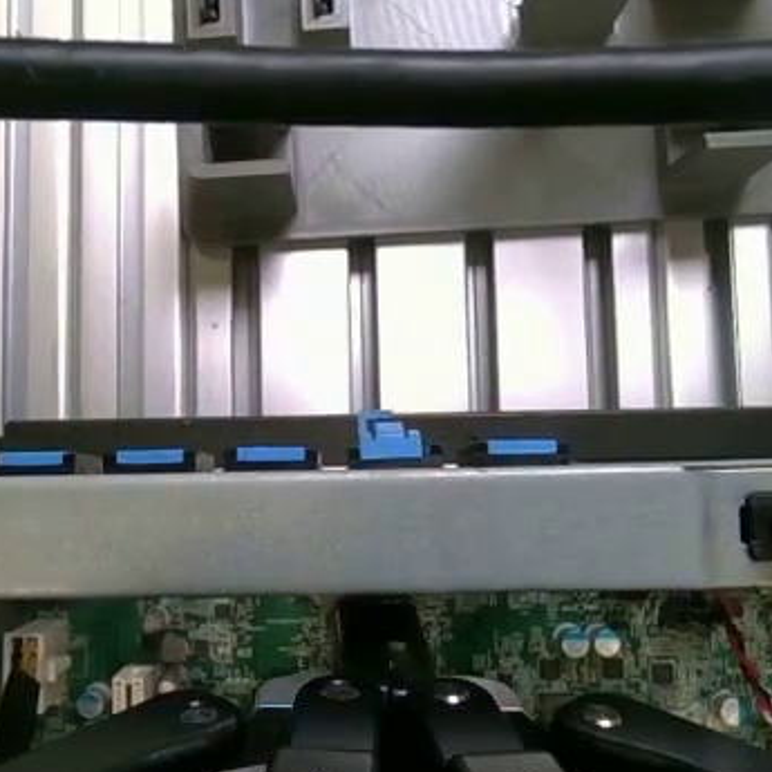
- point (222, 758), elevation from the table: 184 millimetres
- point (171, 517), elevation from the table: 172 millimetres
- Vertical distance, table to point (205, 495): 172 millimetres
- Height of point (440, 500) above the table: 172 millimetres
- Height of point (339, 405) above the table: 0 millimetres
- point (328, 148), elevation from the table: 0 millimetres
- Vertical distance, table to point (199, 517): 172 millimetres
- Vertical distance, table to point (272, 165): 40 millimetres
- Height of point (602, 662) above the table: 19 millimetres
